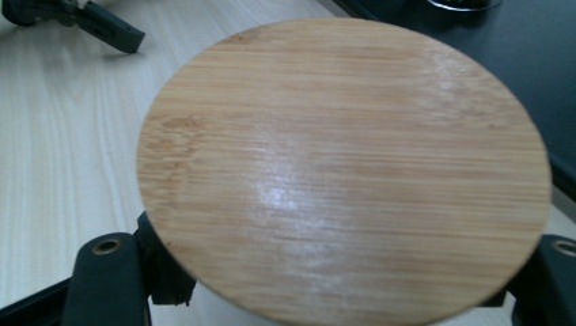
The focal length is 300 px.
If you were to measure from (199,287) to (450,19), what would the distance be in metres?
0.243

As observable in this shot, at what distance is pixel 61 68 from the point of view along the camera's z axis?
0.758ft

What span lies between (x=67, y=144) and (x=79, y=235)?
6.9 centimetres

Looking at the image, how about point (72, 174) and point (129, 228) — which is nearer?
point (129, 228)

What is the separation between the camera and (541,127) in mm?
158

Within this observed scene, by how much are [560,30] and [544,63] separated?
0.040 m

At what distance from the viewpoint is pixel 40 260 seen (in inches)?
5.65

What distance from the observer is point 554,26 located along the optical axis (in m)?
0.203

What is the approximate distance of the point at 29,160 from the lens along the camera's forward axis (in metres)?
0.180

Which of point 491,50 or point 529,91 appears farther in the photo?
point 491,50

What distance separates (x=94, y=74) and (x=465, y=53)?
10.55 inches

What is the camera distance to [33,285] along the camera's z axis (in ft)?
0.448

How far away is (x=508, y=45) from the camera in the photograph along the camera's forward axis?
0.196 m

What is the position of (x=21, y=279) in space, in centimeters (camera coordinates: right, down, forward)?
(-12.6, 5.5, 13.9)

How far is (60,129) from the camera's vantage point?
193mm

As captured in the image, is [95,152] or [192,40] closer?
[95,152]

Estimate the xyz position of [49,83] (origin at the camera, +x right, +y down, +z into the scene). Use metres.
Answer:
(-0.180, -0.060, 0.222)
